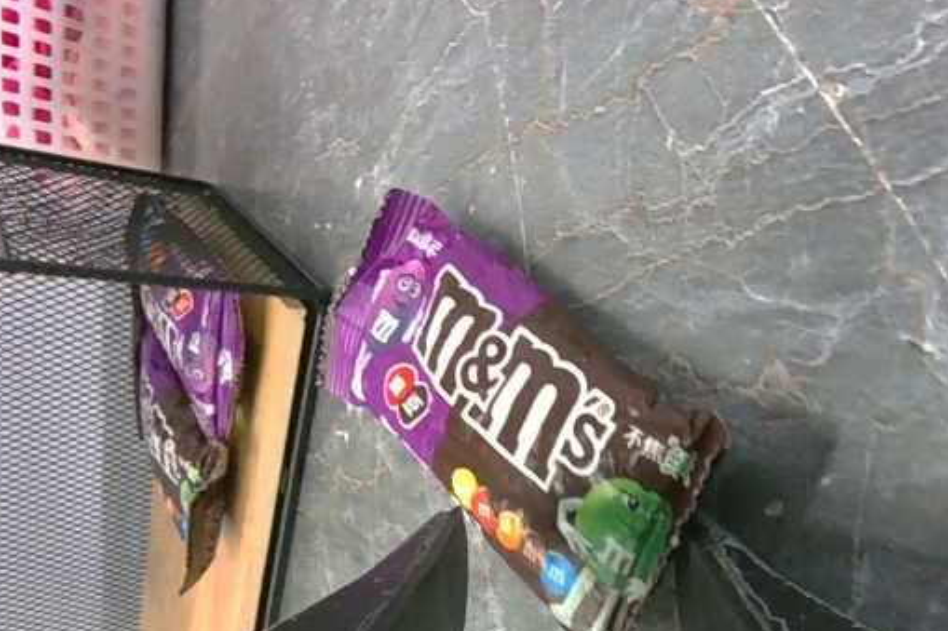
**In terms of horizontal position, does the purple packet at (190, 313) sit left of the gripper? (Y/N)**
Y

**Which direction, right or left, gets the purple packet over to the dark candy bag at (541, 429)?**
right

**To reach the purple packet in this image, which way should the dark candy bag at (541, 429) go vertically?**
up

